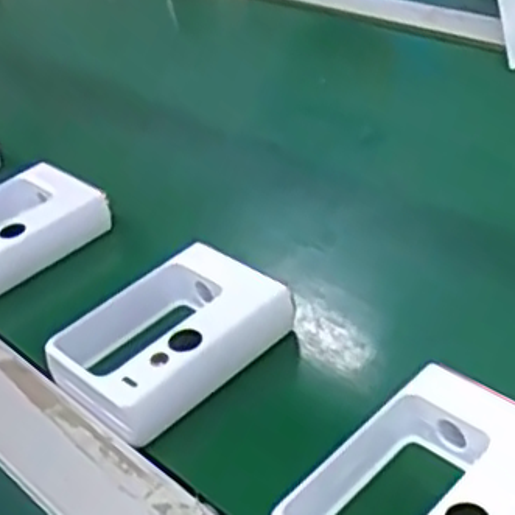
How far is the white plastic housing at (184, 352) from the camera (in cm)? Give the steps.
Endpoints: (85, 409), (259, 271)
Physical size ≈ 9.9 cm
Size in the image = √((259 − 85)² + (409 − 271)²) = 222 px
Focal length ≈ 890 px
Depth = focal length × physical size / size in the image = 890 × 9.9 / 222 = 39.7 cm
